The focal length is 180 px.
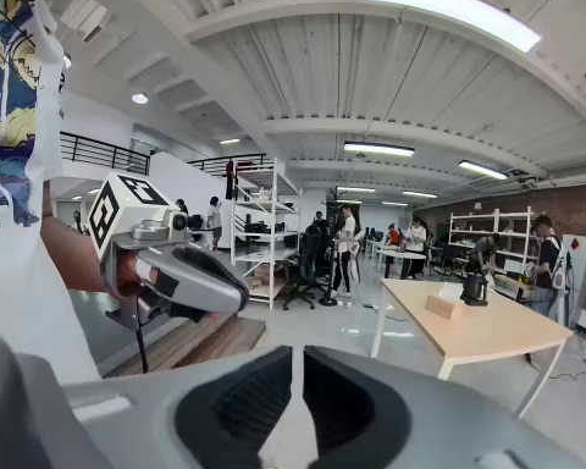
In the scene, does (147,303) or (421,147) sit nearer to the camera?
(147,303)

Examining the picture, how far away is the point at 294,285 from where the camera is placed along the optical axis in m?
2.647

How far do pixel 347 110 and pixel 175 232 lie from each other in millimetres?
3045

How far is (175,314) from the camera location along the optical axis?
0.173m

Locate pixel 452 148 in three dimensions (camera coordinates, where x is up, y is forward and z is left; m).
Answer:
(1.592, 2.496, -2.754)

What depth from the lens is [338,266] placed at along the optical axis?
287.7cm

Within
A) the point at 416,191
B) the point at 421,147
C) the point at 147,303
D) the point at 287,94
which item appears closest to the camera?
the point at 147,303

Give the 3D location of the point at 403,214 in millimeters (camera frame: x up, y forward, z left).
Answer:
(776, 5903, -3866)

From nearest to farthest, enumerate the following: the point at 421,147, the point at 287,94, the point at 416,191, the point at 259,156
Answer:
the point at 287,94
the point at 421,147
the point at 416,191
the point at 259,156

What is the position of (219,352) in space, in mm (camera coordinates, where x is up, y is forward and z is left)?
(-961, 1285, 623)

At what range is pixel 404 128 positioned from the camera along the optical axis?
2.421m

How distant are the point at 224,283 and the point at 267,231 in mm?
2246

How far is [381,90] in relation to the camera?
6.173 ft

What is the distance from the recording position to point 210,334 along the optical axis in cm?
139.9

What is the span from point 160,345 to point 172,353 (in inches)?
6.71

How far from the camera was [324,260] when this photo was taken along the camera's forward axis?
117.19 inches

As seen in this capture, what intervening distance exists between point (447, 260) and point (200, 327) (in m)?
6.242

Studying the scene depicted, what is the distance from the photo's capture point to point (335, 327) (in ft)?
6.371

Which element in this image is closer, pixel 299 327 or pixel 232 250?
pixel 299 327

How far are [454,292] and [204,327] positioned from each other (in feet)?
6.217

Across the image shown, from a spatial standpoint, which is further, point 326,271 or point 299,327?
point 326,271

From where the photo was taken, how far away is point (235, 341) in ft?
4.778

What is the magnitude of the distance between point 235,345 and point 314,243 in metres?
1.517
